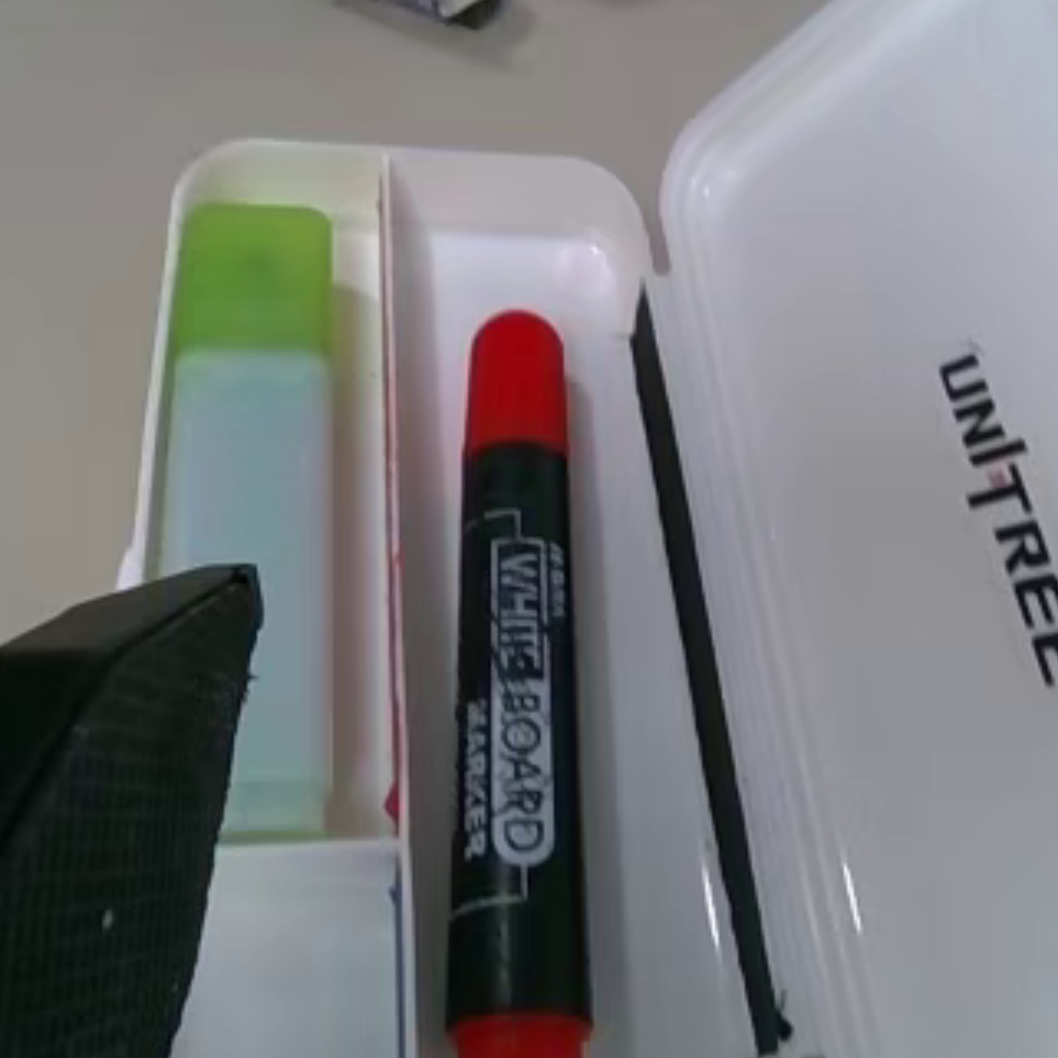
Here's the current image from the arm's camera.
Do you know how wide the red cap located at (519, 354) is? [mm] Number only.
16
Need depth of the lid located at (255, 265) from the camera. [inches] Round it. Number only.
9
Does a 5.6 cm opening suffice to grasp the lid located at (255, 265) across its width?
yes
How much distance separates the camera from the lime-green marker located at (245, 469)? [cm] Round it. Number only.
20
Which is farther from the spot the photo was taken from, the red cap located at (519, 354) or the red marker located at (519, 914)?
red cap
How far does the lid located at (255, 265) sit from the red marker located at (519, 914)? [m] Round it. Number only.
0.12
